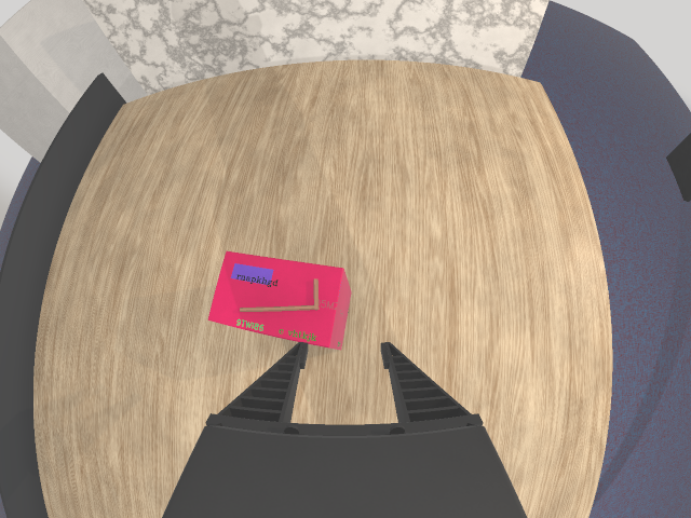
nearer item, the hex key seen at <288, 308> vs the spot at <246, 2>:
The hex key seen at <288, 308>
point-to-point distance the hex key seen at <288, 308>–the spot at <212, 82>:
48 cm
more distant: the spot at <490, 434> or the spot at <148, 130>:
The spot at <148, 130>
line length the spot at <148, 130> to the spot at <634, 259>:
208 cm
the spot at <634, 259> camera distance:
104 cm
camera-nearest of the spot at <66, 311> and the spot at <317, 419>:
The spot at <317, 419>
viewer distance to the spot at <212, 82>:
43 cm
